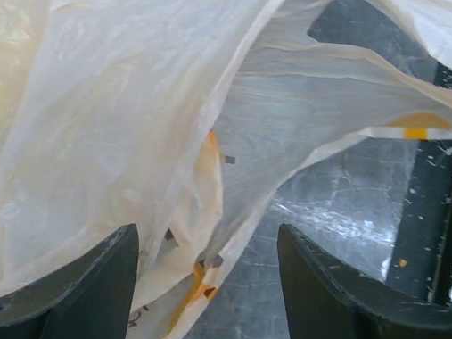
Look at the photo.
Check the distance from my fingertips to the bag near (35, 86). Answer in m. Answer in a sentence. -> The distance from the fingertips to the bag near (35, 86) is 0.118 meters.
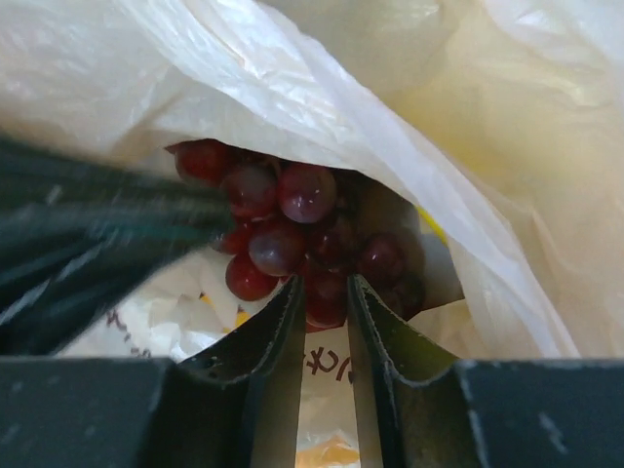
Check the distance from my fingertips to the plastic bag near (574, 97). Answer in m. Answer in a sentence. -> The distance from the fingertips to the plastic bag near (574, 97) is 0.122 meters.
